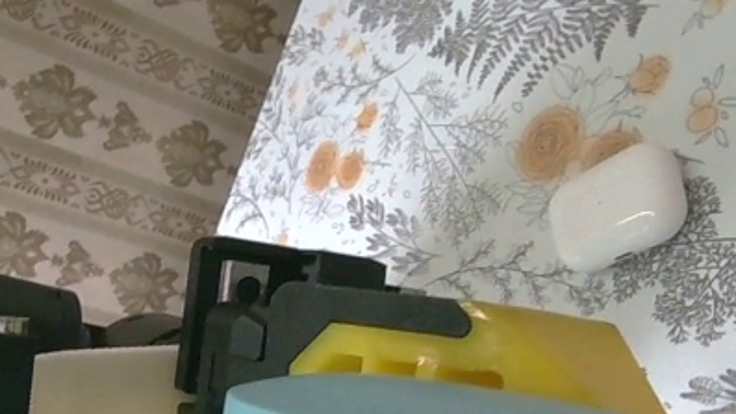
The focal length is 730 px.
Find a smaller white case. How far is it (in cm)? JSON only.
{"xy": [625, 207], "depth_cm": 29.8}
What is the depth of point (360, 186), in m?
0.499
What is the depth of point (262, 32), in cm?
72.5
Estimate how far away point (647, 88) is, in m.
0.326
